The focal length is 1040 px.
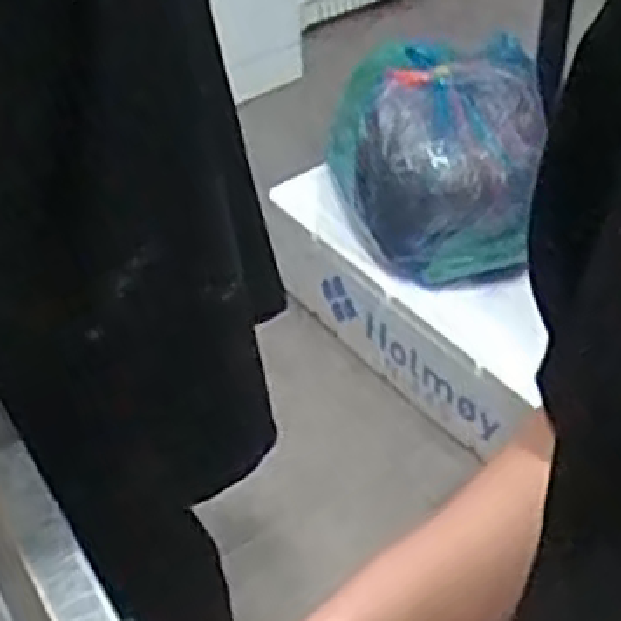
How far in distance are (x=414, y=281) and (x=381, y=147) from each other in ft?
0.77

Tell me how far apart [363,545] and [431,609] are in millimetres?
1392

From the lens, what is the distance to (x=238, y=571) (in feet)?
5.56

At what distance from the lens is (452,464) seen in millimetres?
1839

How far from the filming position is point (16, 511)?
28.57 inches

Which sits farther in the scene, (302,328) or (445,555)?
(302,328)

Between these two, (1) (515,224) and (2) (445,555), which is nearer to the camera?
(2) (445,555)

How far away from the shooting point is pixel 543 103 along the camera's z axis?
1.74 m

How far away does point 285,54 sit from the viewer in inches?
105.69

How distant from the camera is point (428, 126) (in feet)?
5.47

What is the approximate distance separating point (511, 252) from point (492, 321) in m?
0.12

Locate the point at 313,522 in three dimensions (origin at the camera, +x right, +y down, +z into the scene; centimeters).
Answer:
(0.3, 35.2, 176.0)

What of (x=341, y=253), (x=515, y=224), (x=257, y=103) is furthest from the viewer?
(x=257, y=103)

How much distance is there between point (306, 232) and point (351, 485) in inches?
18.26

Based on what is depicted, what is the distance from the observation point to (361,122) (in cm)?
175.4

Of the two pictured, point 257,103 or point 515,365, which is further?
point 257,103

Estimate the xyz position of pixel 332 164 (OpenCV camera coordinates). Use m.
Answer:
(0.041, -0.275, 1.952)

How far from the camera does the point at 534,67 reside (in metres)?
1.77

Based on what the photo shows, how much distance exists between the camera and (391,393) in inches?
74.38

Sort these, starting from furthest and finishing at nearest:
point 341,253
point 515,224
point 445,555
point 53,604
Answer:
point 341,253, point 515,224, point 53,604, point 445,555

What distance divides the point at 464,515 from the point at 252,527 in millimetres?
1309

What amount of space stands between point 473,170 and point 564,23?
0.35 m

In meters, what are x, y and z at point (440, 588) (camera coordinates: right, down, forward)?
(0.051, 0.110, 0.425)
